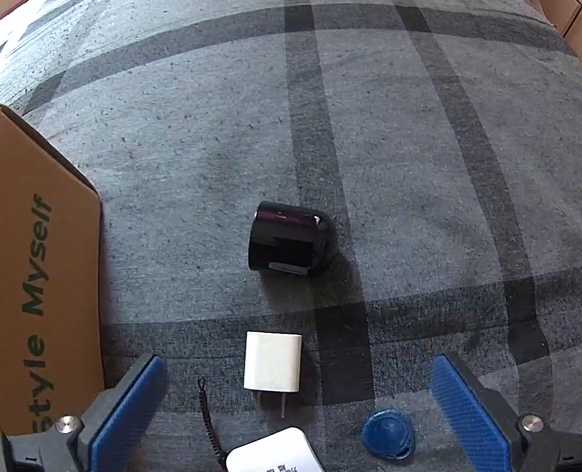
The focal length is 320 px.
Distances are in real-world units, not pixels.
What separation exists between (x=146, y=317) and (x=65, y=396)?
2.76 inches

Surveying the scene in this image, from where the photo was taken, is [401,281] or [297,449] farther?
[401,281]

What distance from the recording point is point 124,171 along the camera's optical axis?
0.22 meters

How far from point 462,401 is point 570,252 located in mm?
167

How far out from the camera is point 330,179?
0.20 metres

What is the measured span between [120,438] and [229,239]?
0.13m

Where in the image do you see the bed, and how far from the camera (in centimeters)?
(412, 135), 20.5 centimeters

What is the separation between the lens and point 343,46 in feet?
0.81

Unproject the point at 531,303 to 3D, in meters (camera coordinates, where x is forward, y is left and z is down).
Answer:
(0.156, -0.147, 0.038)

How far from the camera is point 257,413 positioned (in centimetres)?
15.4

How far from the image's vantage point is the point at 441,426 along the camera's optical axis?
0.456 feet

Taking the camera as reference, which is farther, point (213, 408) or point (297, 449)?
point (213, 408)

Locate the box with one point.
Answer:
(18, 292)

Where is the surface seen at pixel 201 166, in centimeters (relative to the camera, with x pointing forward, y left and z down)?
(20.9, 6.0, -4.7)

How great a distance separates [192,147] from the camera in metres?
0.22

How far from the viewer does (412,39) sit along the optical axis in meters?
0.25

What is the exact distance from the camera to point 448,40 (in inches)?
9.65

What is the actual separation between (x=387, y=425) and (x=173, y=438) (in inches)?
4.72

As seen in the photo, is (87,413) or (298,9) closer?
(87,413)
